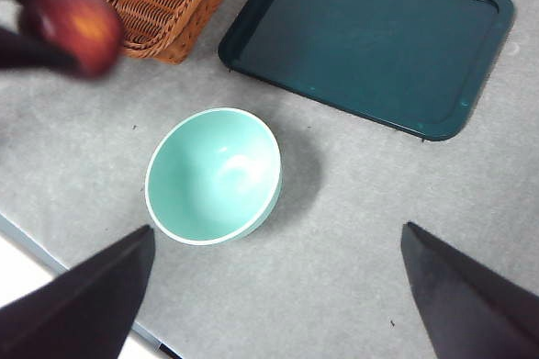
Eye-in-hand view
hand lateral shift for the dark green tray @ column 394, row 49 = 112 mm right
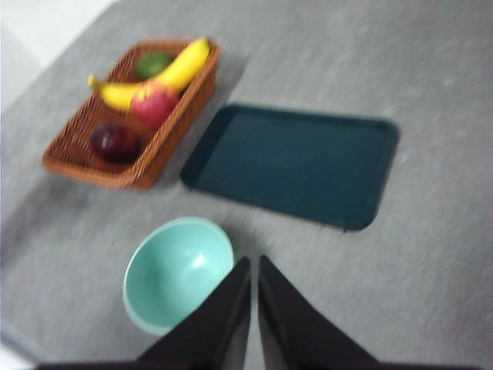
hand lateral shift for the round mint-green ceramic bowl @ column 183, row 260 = 80 mm left
